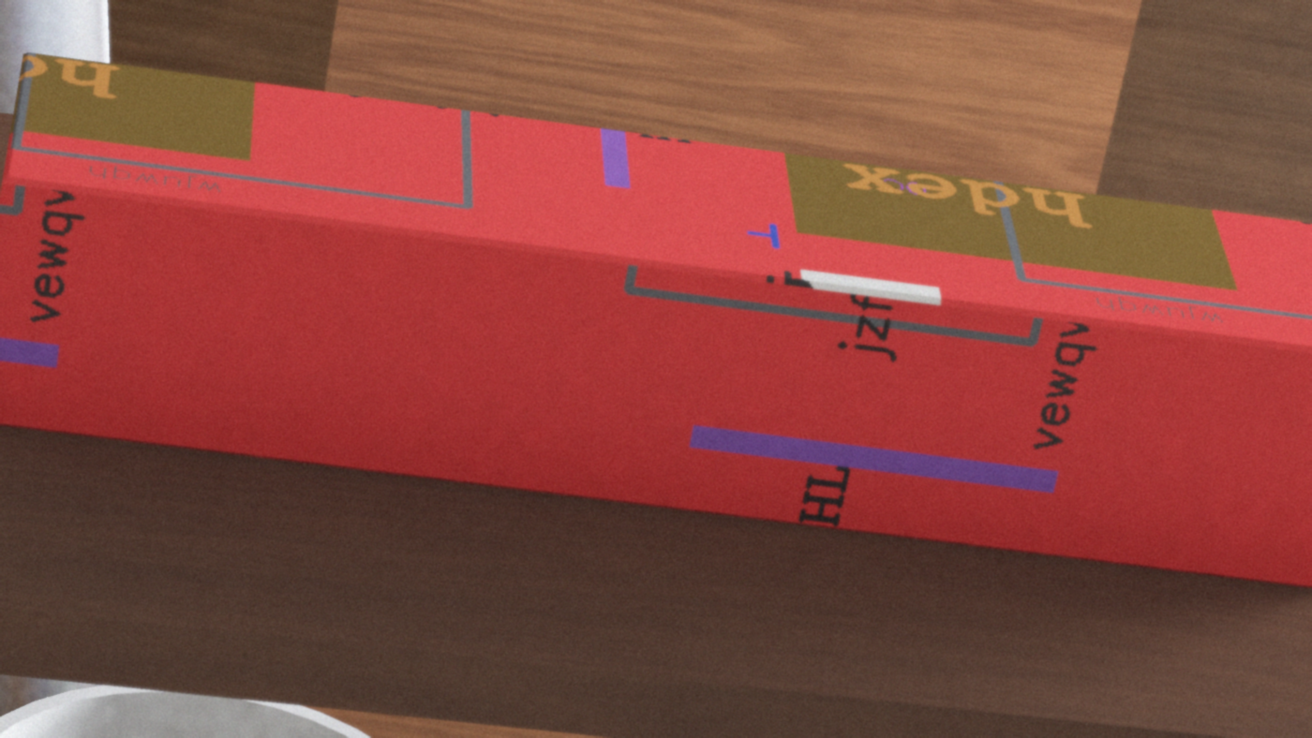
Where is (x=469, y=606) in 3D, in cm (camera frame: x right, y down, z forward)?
(-2.7, 3.4, 68.8)

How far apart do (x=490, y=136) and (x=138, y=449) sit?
0.072m

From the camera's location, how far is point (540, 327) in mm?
706

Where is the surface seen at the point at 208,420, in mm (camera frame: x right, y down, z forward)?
(-66, 8, 711)

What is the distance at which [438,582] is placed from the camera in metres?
0.693

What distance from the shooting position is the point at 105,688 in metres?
0.814

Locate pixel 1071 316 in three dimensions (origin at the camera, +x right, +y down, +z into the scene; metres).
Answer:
(0.061, -0.008, 0.710)

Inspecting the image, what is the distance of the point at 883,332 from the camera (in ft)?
2.327

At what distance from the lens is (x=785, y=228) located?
2.359 feet

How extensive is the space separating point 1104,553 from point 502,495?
0.301 ft

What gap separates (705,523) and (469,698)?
5.8 cm

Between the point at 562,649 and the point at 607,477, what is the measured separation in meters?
0.044

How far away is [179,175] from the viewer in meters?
0.701

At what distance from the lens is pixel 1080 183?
2.395 metres

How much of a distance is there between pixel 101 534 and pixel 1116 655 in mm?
149

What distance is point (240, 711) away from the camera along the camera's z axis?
819 millimetres

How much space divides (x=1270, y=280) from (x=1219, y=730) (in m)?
0.077

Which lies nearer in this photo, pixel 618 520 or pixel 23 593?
pixel 23 593

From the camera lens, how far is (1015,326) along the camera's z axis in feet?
2.328
